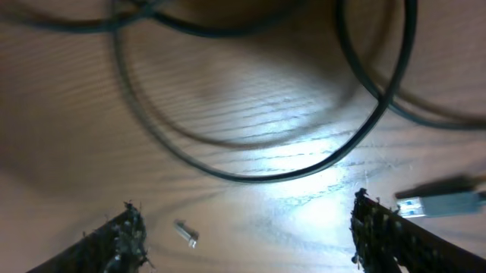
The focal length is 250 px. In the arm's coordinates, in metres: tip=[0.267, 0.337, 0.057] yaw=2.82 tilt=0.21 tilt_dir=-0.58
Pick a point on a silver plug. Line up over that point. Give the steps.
Silver plug: at (437, 204)
Spot straight below the gripper: (262, 153)
Gap right in the image ≈ 0.106 m
Gap up in the image ≈ -0.024 m
Image right, in the arm's axes = (cos(yaw), sin(yaw)) = (cos(2.82), sin(2.82)) = (-0.949, 0.316)
Image up, in the arm's axes = (-sin(yaw), cos(yaw)) = (-0.316, -0.949)
Move = gap right × image right + gap up × image up = 0.106 × (-0.949, 0.316) + (-0.024) × (-0.316, -0.949) = (-0.093, 0.056) m
Goal = tip + move = (0.267, 0.337) + (-0.093, 0.056) = (0.174, 0.393) m
Length of the move = √((-0.093)² + 0.056²) = 0.109 m
Already lined up (within 0.02 m)? 0.109 ≥ 0.02, so no
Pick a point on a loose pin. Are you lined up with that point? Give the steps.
Loose pin: at (184, 233)
Spot straight below the gripper: (262, 153)
Gap right in the image ≈ -0.060 m
Gap up in the image ≈ -0.078 m
Image right, in the arm's axes = (cos(yaw), sin(yaw)) = (cos(2.82), sin(2.82)) = (-0.949, 0.316)
Image up, in the arm's axes = (-sin(yaw), cos(yaw)) = (-0.316, -0.949)
Move = gap right × image right + gap up × image up = -0.060 × (-0.949, 0.316) + (-0.078) × (-0.316, -0.949) = (0.082, 0.055) m
Goal = tip + move = (0.267, 0.337) + (0.082, 0.055) = (0.349, 0.392) m
Length of the move = √(0.082² + 0.055²) = 0.099 m
Lined up (within 0.02 m)? 0.099 ≥ 0.02, so no
